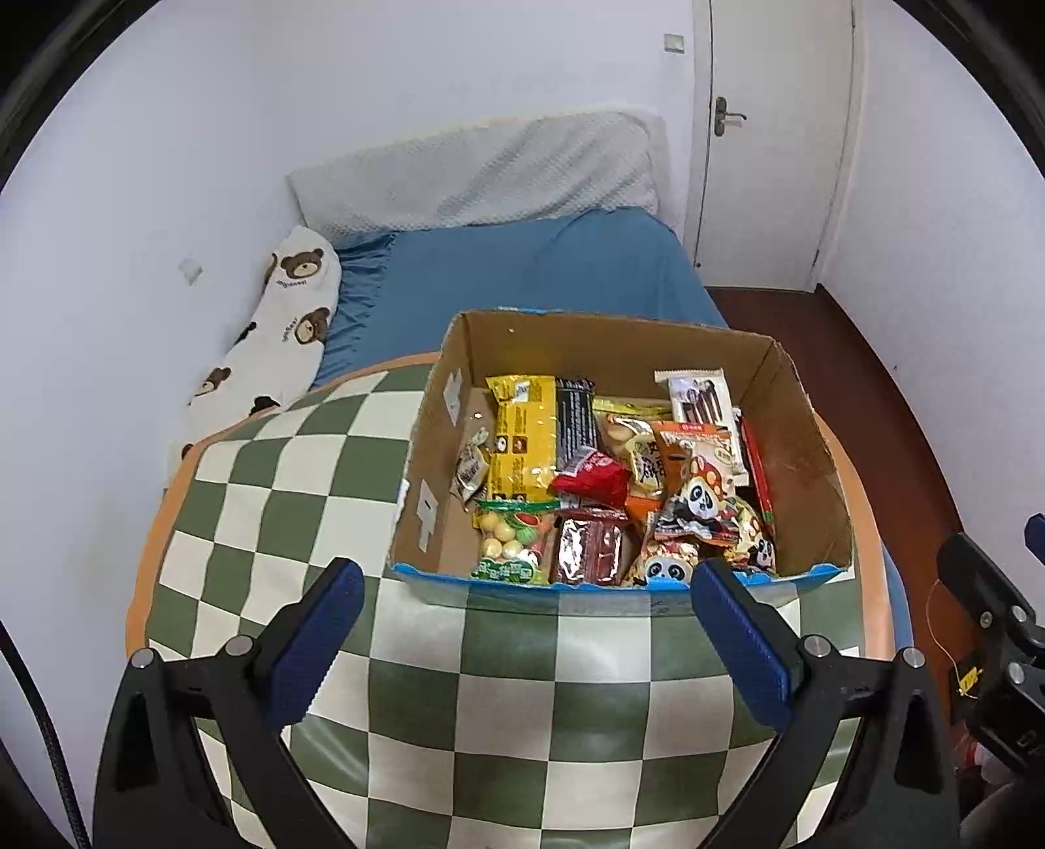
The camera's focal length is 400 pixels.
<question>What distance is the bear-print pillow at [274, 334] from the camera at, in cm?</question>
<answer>approx. 104.6 cm</answer>
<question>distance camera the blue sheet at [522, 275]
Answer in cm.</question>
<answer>approx. 119.7 cm</answer>
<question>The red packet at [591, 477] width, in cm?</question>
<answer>approx. 5.5 cm</answer>
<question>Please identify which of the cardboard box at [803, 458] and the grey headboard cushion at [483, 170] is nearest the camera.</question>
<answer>the cardboard box</answer>
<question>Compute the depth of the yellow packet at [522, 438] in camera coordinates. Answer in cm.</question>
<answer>approx. 36.0 cm</answer>
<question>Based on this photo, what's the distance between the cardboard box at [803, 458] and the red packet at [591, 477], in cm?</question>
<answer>approx. 20.6 cm</answer>
